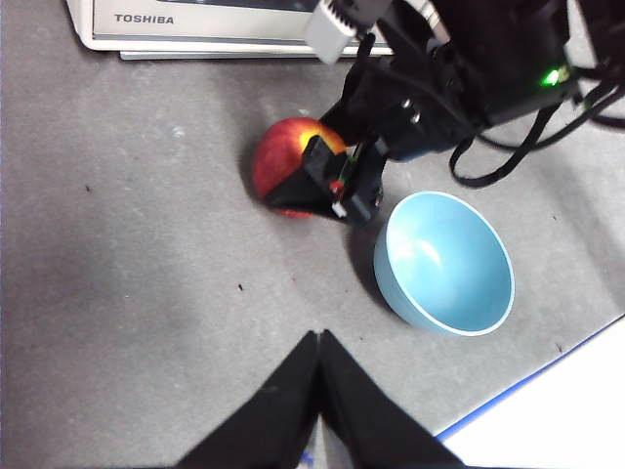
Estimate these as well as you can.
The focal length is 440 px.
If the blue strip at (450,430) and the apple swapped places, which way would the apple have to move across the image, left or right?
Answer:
right
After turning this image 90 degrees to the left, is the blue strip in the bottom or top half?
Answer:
top
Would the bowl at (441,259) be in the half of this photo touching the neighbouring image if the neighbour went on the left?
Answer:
no
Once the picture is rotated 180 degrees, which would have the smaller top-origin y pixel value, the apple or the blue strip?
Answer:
the blue strip
